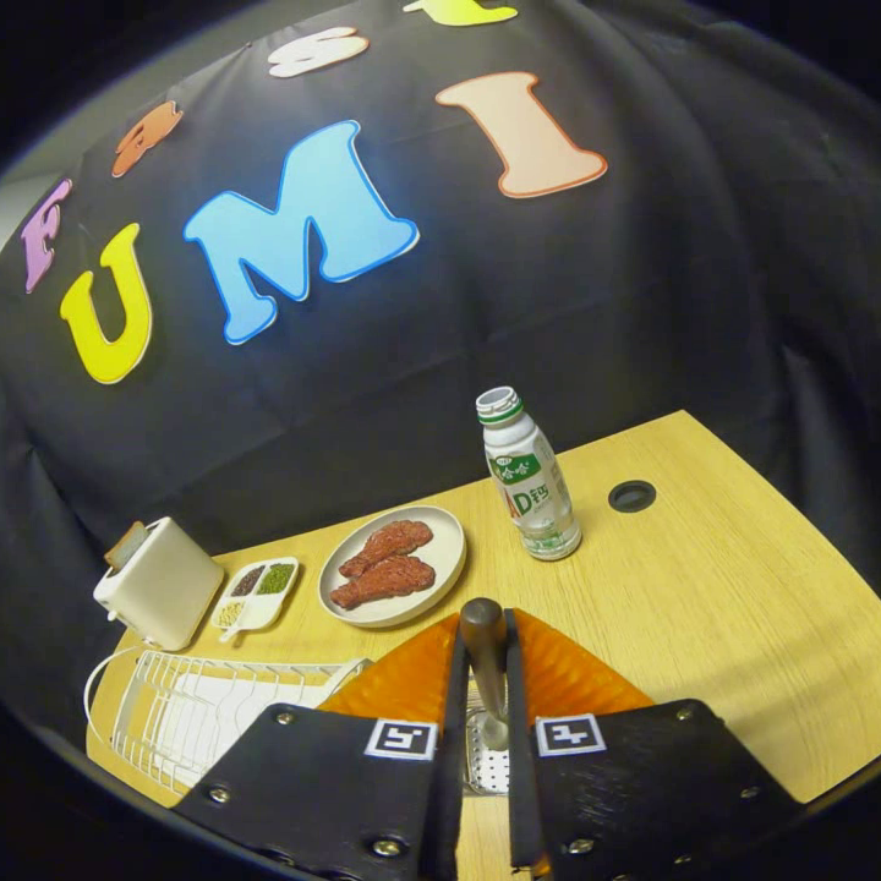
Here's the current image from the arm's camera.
Q1. right or left: where does the white toaster have to go to get to the bottle?
(A) left
(B) right
A1. B

Q2. Is the bottle narrow enough for a parallel gripper with a 8 cm stroke?
(A) No
(B) Yes
A2. B

